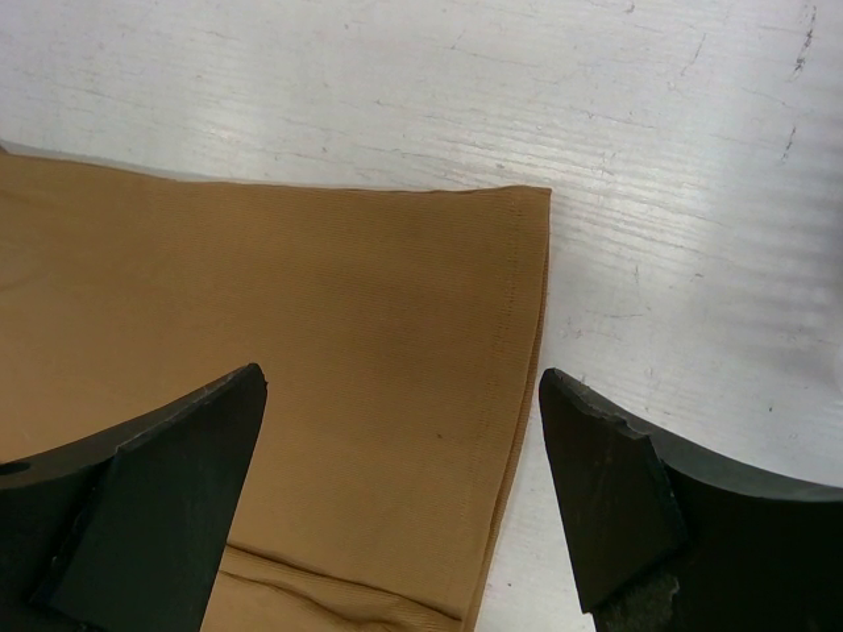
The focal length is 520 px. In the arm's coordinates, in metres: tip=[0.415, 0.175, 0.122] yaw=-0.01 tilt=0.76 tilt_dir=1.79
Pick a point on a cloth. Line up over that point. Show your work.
Cloth: pixel (385, 308)
Spot straight below the gripper: (454, 326)
Offset right in the picture ≈ -0.034 m
Offset up in the picture ≈ 0.007 m
Picture right, in the arm's axes = (cos(yaw), sin(yaw)) = (cos(-0.01), sin(-0.01)) = (1.000, -0.010)
Picture up, in the arm's axes = (-sin(yaw), cos(yaw)) = (0.010, 1.000)
Move = offset right · picture right + offset up · picture up = -0.034 · (1.000, -0.010) + 0.007 · (0.010, 1.000) = (-0.034, 0.007) m
Target = tip + move = (0.415, 0.175) + (-0.034, 0.007) = (0.381, 0.182) m
Distance to move = √((-0.034)² + 0.007²) = 0.035 m
Lined up before moving (within 0.02 m)? 0.035 ≥ 0.02, so no
